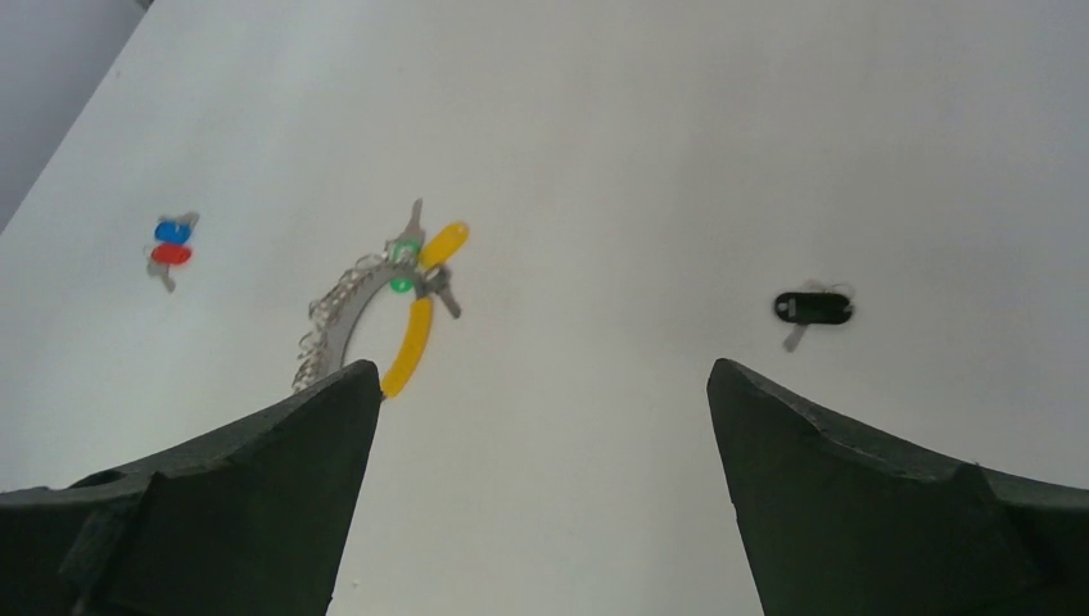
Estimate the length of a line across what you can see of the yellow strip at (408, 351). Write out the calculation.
Actual span ≈ 8.3 cm
Opposite edges: (390, 399), (429, 298)
Span in pixels = sqrt((429 - 390)^2 + (399 - 298)^2) = 108 px
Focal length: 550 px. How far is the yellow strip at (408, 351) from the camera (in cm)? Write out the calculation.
Distance = focal length * actual span / span in pixels = 550 * 8.3 / 108 = 42.3 cm
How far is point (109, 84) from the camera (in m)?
0.689
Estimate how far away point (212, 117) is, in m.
0.609
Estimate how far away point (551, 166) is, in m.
0.462
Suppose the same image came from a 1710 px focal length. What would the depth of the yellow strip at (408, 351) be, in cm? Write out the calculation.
Distance = focal length * actual span / span in pixels = 1710 * 8.3 / 108 = 131.4 cm
